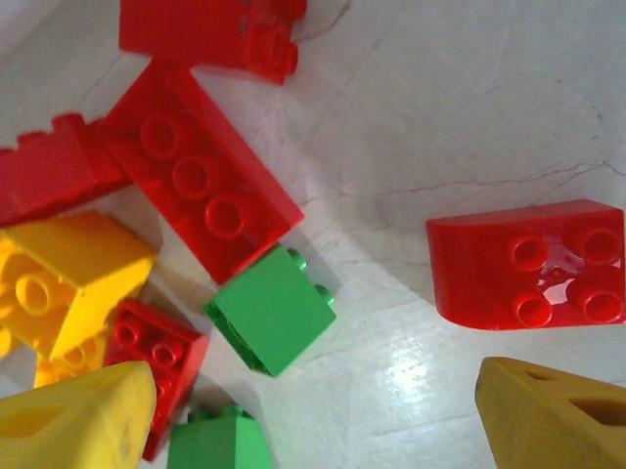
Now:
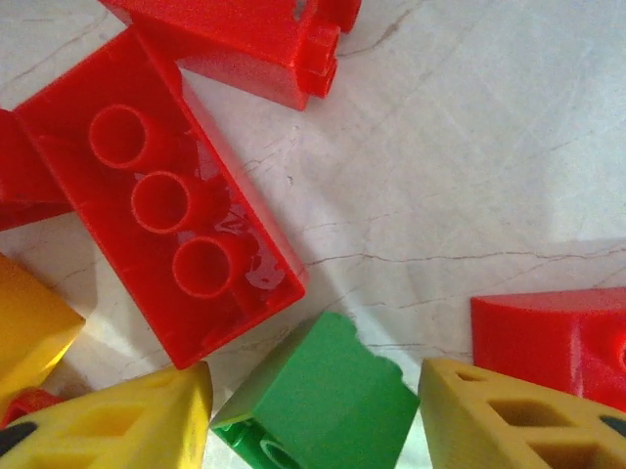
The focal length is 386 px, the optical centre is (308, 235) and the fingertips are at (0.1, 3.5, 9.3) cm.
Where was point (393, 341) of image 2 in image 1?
[369, 257]
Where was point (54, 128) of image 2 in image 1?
[119, 136]
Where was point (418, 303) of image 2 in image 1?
[385, 227]
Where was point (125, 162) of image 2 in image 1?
[165, 153]
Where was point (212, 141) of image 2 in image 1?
[218, 130]
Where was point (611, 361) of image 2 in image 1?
[512, 261]
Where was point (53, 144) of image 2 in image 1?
[120, 146]
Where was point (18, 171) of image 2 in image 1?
[101, 163]
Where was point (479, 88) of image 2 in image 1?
[421, 48]
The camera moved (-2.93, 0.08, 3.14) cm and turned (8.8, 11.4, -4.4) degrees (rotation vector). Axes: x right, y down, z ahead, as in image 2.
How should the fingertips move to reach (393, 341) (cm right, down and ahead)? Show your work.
Match in image 1: (369, 257)
Lens distortion: small
Corrected for the turn = (369, 257) rotated by (-8.8, -11.4, 4.4) degrees = (288, 319)
Shift in x = 288 - 393 = -105 px
Pixels from centre = 288 - 308 = -20 px
Depth = (focal length × move right - pixels from centre × move ahead) / shift = (386 × (-2.93) - (-20) × 3.14) / (-105) = (-1130.98 - (-62.8)) / (-105) = -1068.18 / (-105) = 10.2 cm
Right of the camera = (x - centre x) × depth / focal length = (393 - 308) × 10.2 / 386 = 2.2 cm
Down from the camera = (y - centre y) × depth / focal length = (341 - 235) × 10.2 / 386 = 2.8 cm
Offset = (right, down, depth) - fingertips = (2.2, 2.8, 10.2) - (0.1, 3.5, 9.3) = (2.1, -0.7, 0.9) cm
Between the fingers? maybe
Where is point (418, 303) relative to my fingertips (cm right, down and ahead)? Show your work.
Match in image 1: (385, 227)
Lens distortion: small
Corrected for the turn = (385, 227) rotated by (-8.8, -11.4, 4.4) degrees = (306, 289)
Shift in x = 306 - 418 = -112 px
Pixels from centre = 306 - 308 = -2 px
Depth = (focal length × move right - pixels from centre × move ahead) / shift = (386 × (-2.93) - (-2) × 3.14) / (-112) = (-1130.98 - (-6.28)) / (-112) = -1124.7 / (-112) = 10.0 cm
Right of the camera = (x - centre x) × depth / focal length = (418 - 308) × 10.0 / 386 = 2.8 cm
Down from the camera = (y - centre y) × depth / focal length = (303 - 235) × 10.0 / 386 = 1.8 cm
Offset = (right, down, depth) - fingertips = (2.8, 1.8, 10.0) - (0.1, 3.5, 9.3) = (2.7, -1.7, 0.7) cm
Between the fingers? maybe
